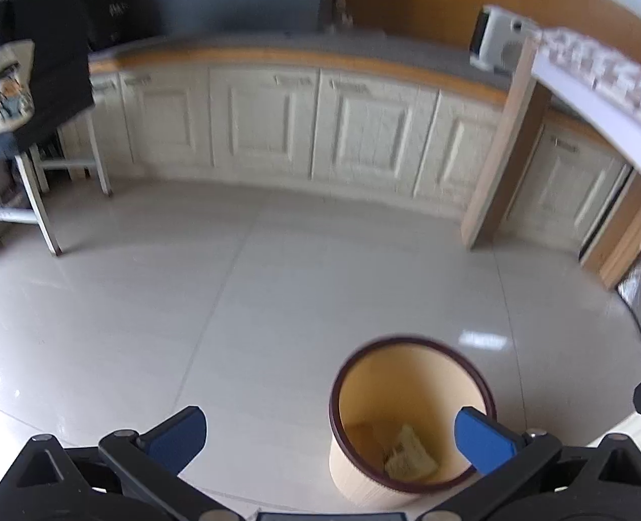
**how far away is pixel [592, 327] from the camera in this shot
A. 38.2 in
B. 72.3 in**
A. 38.2 in

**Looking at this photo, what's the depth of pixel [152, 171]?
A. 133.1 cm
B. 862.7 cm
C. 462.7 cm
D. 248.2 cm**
A. 133.1 cm

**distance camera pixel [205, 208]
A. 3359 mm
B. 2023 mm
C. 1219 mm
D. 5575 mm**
C. 1219 mm

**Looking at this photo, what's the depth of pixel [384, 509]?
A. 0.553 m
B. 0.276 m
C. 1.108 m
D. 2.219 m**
A. 0.553 m

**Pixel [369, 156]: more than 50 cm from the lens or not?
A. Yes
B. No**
A. Yes

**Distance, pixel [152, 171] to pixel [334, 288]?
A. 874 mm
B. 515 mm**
A. 874 mm

